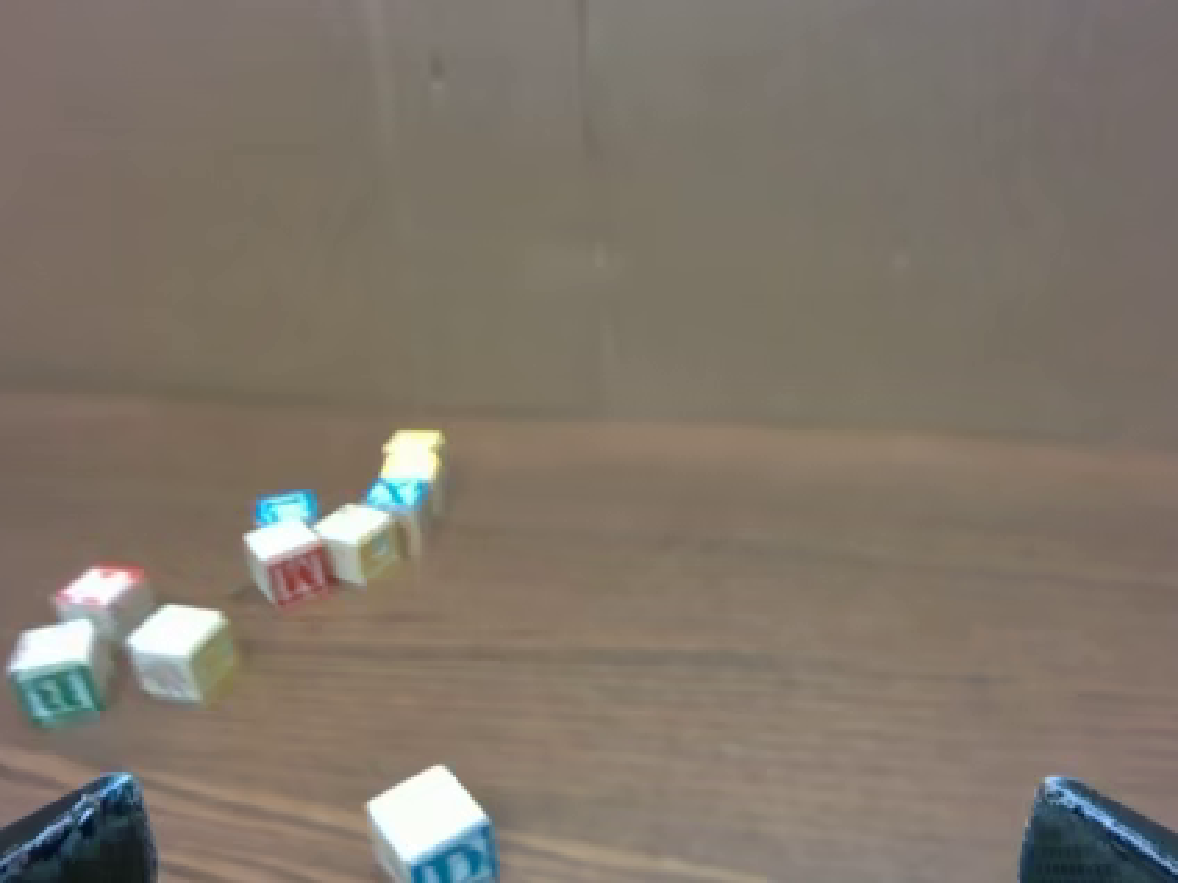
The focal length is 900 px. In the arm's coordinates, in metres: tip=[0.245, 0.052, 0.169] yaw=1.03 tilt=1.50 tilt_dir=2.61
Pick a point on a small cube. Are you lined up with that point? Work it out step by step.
Small cube: pixel (432, 823)
Going straight down, the gripper lands: below the image
Error right in the image ≈ -0.058 m
Error up in the image ≈ 0.138 m
Image right, in the arm's axes = (cos(yaw), sin(yaw)) = (cos(1.03), sin(1.03)) = (0.515, 0.857)
Image up, in the arm's axes = (-sin(yaw), cos(yaw)) = (-0.857, 0.515)
Move = error right × image right + error up × image up = -0.058 × (0.515, 0.857) + 0.138 × (-0.857, 0.515) = (-0.148, 0.021) m
Target = tip + move = (0.245, 0.052) + (-0.148, 0.021) = (0.097, 0.073) m
Distance to move = √((-0.148)² + 0.021²) = 0.149 m
Lined up (within 0.02 m)? 0.149 ≥ 0.02, so no
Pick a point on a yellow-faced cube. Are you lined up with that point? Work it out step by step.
Yellow-faced cube: pixel (357, 531)
Going straight down, the gripper lands: below the image
Error right in the image ≈ -0.127 m
Error up in the image ≈ 0.331 m
Image right, in the arm's axes = (cos(yaw), sin(yaw)) = (cos(1.03), sin(1.03)) = (0.515, 0.857)
Image up, in the arm's axes = (-sin(yaw), cos(yaw)) = (-0.857, 0.515)
Move = error right × image right + error up × image up = -0.127 × (0.515, 0.857) + 0.331 × (-0.857, 0.515) = (-0.349, 0.062) m
Target = tip + move = (0.245, 0.052) + (-0.349, 0.062) = (-0.104, 0.114) m
Distance to move = √((-0.349)² + 0.062²) = 0.354 m
Lined up (within 0.02 m)? 0.354 ≥ 0.02, so no
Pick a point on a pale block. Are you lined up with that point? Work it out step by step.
Pale block: pixel (62, 662)
Going straight down, the gripper lands: below the image
Error right in the image ≈ -0.231 m
Error up in the image ≈ 0.231 m
Image right, in the arm's axes = (cos(yaw), sin(yaw)) = (cos(1.03), sin(1.03)) = (0.515, 0.857)
Image up, in the arm's axes = (-sin(yaw), cos(yaw)) = (-0.857, 0.515)
Move = error right × image right + error up × image up = -0.231 × (0.515, 0.857) + 0.231 × (-0.857, 0.515) = (-0.317, -0.079) m
Target = tip + move = (0.245, 0.052) + (-0.317, -0.079) = (-0.072, -0.027) m
Distance to move = √((-0.317)² + (-0.079)²) = 0.327 m
Lined up (within 0.02 m)? 0.327 ≥ 0.02, so no
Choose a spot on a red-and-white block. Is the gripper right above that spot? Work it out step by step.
Red-and-white block: pixel (104, 598)
Going straight down, the gripper lands: below the image
Error right in the image ≈ -0.235 m
Error up in the image ≈ 0.277 m
Image right, in the arm's axes = (cos(yaw), sin(yaw)) = (cos(1.03), sin(1.03)) = (0.515, 0.857)
Image up, in the arm's axes = (-sin(yaw), cos(yaw)) = (-0.857, 0.515)
Move = error right × image right + error up × image up = -0.235 × (0.515, 0.857) + 0.277 × (-0.857, 0.515) = (-0.358, -0.059) m
Target = tip + move = (0.245, 0.052) + (-0.358, -0.059) = (-0.113, -0.007) m
Distance to move = √((-0.358)² + (-0.059)²) = 0.363 m
Lined up (within 0.02 m)? 0.363 ≥ 0.02, so no
